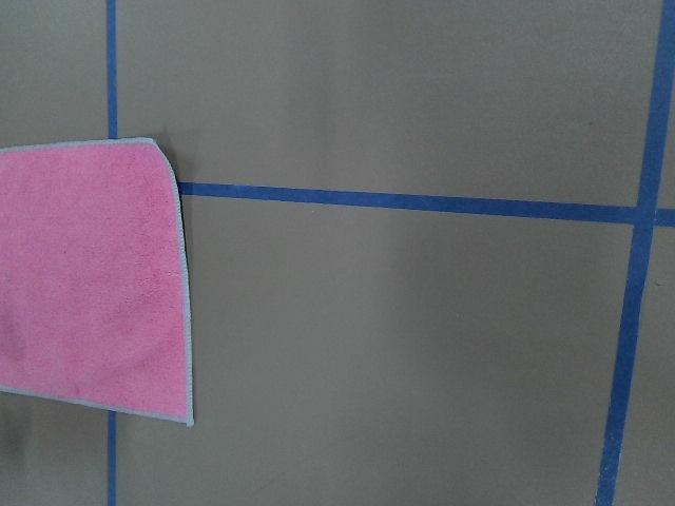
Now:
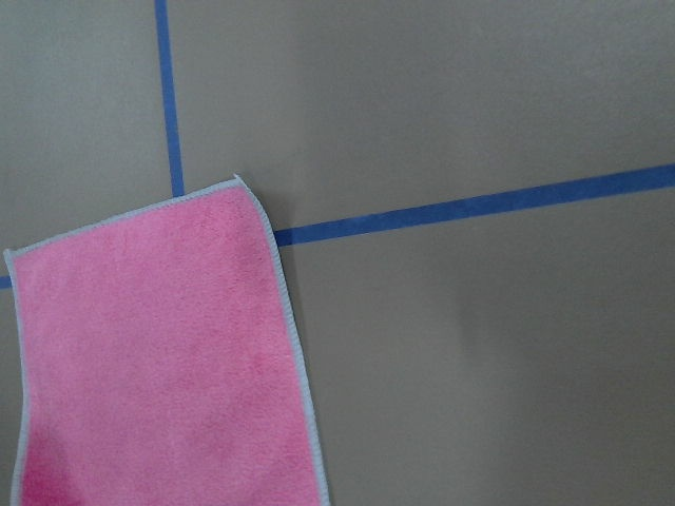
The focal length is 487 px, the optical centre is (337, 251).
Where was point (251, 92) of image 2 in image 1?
[175, 69]
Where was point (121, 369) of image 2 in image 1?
[59, 261]
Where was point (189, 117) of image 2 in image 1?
[126, 76]
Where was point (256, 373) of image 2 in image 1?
[155, 282]
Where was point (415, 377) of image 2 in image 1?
[257, 304]
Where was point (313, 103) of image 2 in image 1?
[219, 92]
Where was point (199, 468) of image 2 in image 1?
[109, 339]
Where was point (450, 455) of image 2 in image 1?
[271, 357]
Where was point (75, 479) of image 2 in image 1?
[19, 333]
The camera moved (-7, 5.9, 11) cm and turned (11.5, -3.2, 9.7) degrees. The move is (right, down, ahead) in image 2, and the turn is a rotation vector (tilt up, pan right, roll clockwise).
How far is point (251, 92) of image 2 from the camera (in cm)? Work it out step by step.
In image 1: (175, 69)
Lens distortion: small
With the camera's turn undone = (175, 69) rotated by (-11.5, 3.2, -9.7) degrees = (193, 201)
Disparity in y = 201 - 92 = 109 px
Pixels from centre = 201 - 251 = -50 px
Depth = (focal length * move down - pixels from centre * move ahead) / disparity = (487 * 5.9 - (-50) * 11) / 109 = (2873.3 - (-550)) / 109 = 3423.3 / 109 = 31.4 cm
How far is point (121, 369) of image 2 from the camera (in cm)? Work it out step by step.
In image 1: (59, 261)
Lens distortion: small
With the camera's turn undone = (59, 261) rotated by (-11.5, 3.2, -9.7) degrees = (99, 404)
Disparity in y = 404 - 369 = 35 px
Pixels from centre = 404 - 251 = 153 px
Depth = (focal length * move down - pixels from centre * move ahead) / disparity = (487 * 5.9 - 153 * 11) / 35 = (2873.3 - 1683) / 35 = 1190.3 / 35 = 34.0 cm
